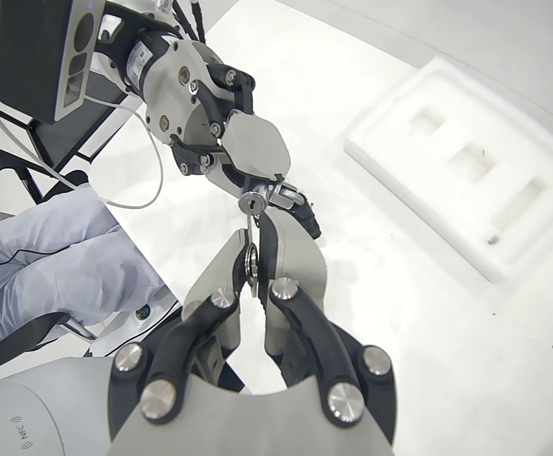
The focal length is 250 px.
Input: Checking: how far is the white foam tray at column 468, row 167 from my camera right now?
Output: 37.5 cm
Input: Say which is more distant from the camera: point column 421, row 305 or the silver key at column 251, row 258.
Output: point column 421, row 305
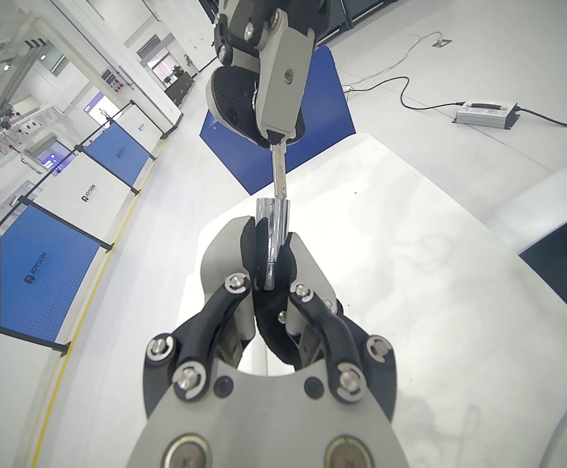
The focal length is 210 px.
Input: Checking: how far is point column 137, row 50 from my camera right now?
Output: 510.9 cm
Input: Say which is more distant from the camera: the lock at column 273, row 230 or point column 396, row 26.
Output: point column 396, row 26
